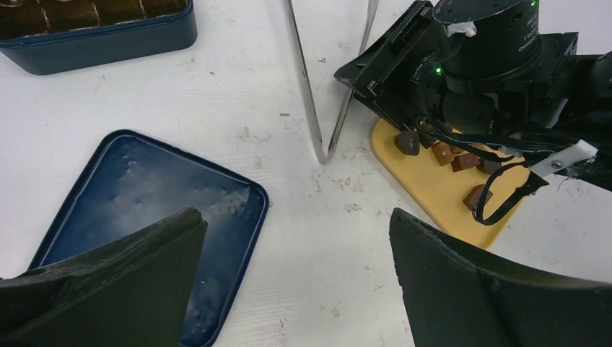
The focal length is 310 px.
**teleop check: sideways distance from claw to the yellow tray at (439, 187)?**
0.182 meters to the right

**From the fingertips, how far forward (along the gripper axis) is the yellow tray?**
About 0.172 meters

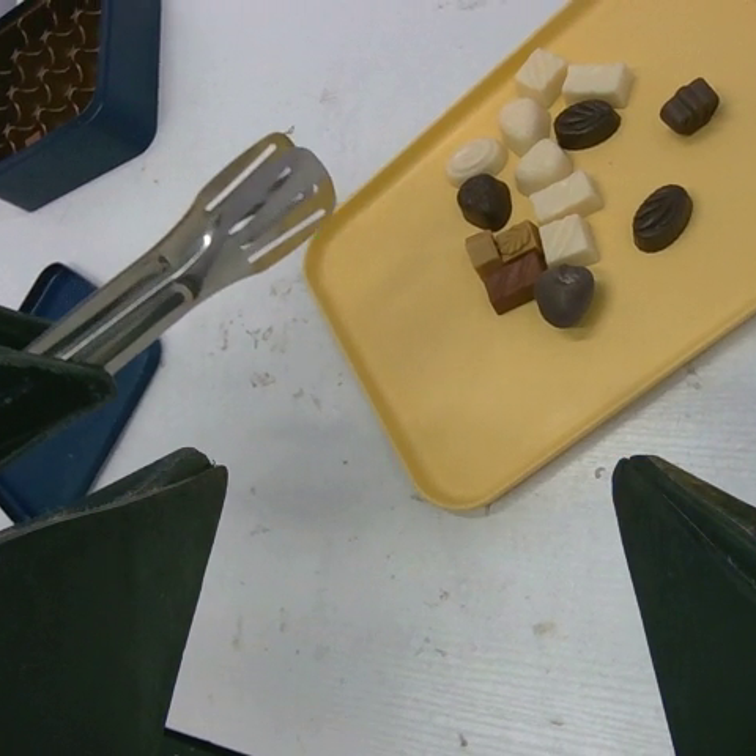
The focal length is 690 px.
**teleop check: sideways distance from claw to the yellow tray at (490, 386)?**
0.038 meters to the right

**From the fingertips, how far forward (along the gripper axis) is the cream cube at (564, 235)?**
About 0.210 meters

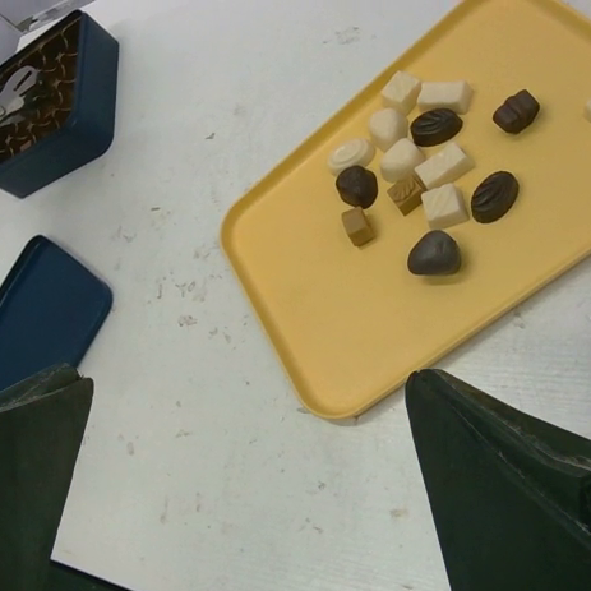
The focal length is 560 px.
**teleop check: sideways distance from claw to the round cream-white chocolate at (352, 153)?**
0.079 meters to the right

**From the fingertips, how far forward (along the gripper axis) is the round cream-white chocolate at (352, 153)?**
About 0.288 meters

